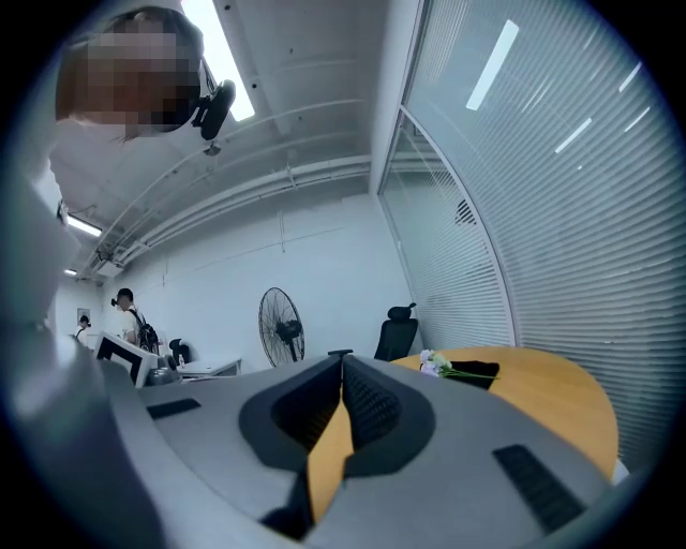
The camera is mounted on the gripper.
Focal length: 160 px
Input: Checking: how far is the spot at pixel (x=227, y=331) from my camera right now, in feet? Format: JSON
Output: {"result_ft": 5.8}
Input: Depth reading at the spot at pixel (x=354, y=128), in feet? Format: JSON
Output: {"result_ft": 6.1}
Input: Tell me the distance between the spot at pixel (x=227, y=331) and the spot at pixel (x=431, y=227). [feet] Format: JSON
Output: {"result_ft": 8.4}
